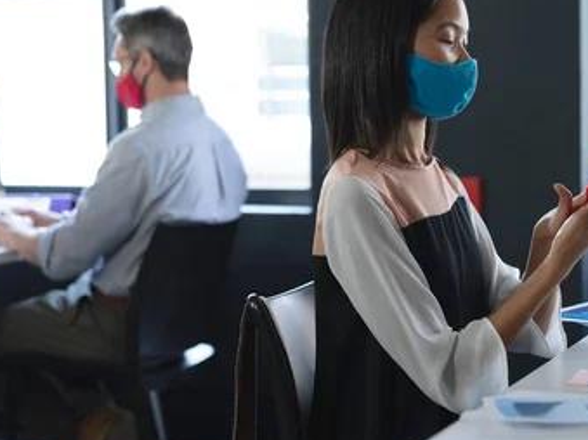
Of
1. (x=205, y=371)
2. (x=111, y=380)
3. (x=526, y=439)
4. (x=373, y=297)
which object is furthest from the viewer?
(x=205, y=371)

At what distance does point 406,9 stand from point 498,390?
0.52m

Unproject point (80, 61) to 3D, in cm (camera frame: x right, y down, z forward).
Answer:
(-71, -53, 433)

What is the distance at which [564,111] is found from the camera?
3253 mm

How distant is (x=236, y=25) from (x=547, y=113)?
1.22 metres

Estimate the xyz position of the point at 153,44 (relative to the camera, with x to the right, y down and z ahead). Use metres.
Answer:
(-0.37, -0.46, 3.42)

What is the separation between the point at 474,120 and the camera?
3350mm

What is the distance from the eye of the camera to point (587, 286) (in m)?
3.34

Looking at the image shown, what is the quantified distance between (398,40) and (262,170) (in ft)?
7.85

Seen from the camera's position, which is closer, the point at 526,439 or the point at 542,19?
the point at 526,439

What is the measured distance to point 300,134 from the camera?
13.2 ft

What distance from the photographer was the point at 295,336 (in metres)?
1.66

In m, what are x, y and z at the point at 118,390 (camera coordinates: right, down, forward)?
(-0.51, 0.50, 3.85)

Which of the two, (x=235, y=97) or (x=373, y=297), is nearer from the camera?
(x=373, y=297)

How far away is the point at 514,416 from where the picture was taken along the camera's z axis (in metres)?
1.24

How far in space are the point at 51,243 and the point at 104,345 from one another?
0.29 metres

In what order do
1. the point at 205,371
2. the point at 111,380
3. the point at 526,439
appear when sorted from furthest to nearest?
the point at 205,371, the point at 111,380, the point at 526,439

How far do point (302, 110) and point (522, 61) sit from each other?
93cm

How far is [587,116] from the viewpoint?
328 cm

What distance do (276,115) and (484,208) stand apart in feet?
3.10

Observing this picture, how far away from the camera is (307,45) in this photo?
12.6 feet

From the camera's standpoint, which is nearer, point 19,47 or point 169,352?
point 169,352

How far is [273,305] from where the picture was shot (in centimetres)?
164
